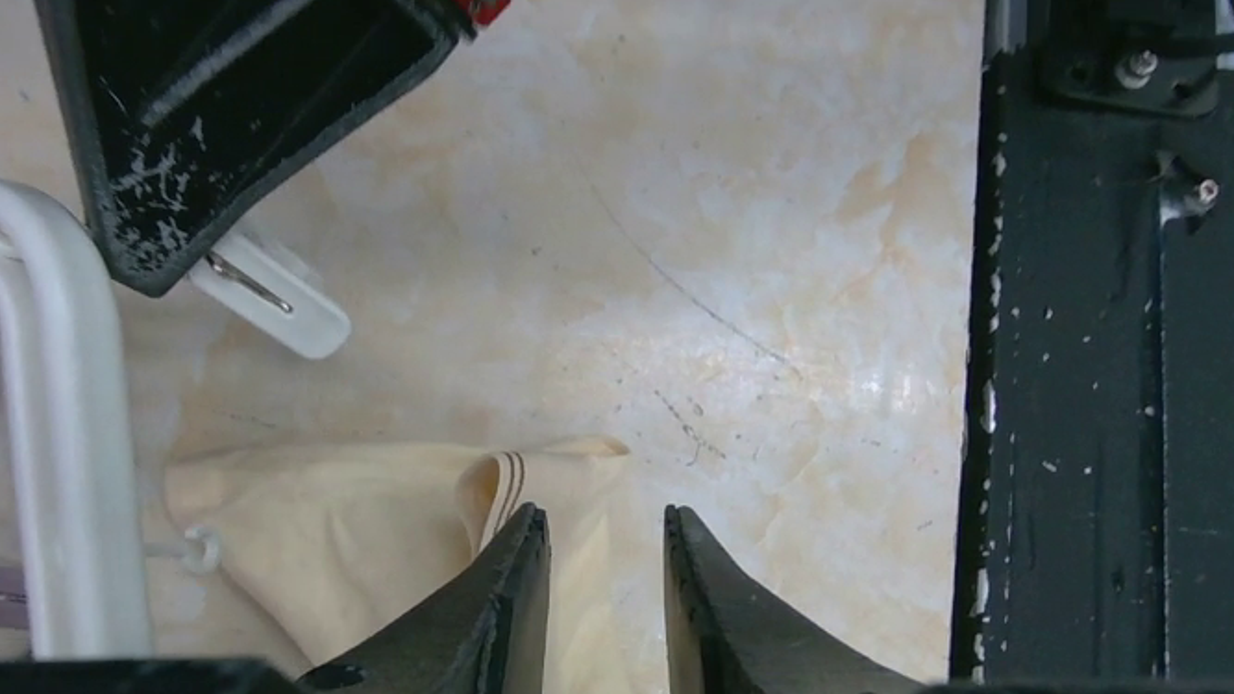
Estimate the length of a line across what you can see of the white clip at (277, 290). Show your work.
Actual size ≈ 1.8 cm
Edges: (254, 325), (298, 259)
Apparent size = √((298 − 254)² + (325 − 259)²) = 79 px
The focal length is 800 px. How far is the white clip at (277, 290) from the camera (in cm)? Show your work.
Distance from the camera = focal length × actual size ÷ apparent size = 800 × 1.8 ÷ 79 = 18.2 cm
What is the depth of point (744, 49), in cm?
30.0
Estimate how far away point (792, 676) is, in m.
0.074
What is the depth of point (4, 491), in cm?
24.6
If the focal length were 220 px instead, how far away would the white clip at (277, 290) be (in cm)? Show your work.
Distance from the camera = focal length × actual size ÷ apparent size = 220 × 1.8 ÷ 79 = 5.0 cm
